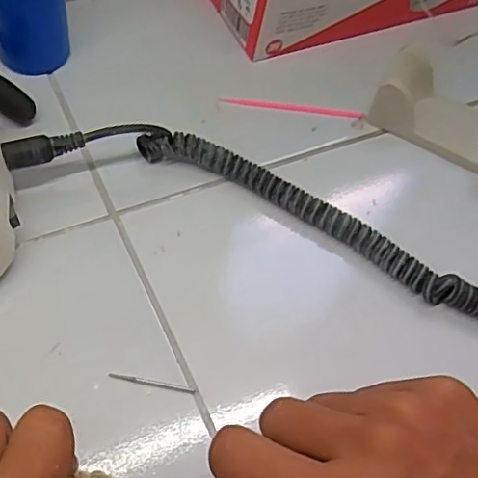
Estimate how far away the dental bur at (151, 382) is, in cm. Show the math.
Edges: (108, 375), (194, 391)
Actual size ~ 4.4 cm
Size in the image = sqrt((194 - 108)**2 + (391 - 375)**2) = 87 px
Focal length ~ 580 px
Depth = focal length * actual size / size in the image = 580 * 4.4 / 87 = 29.3 cm
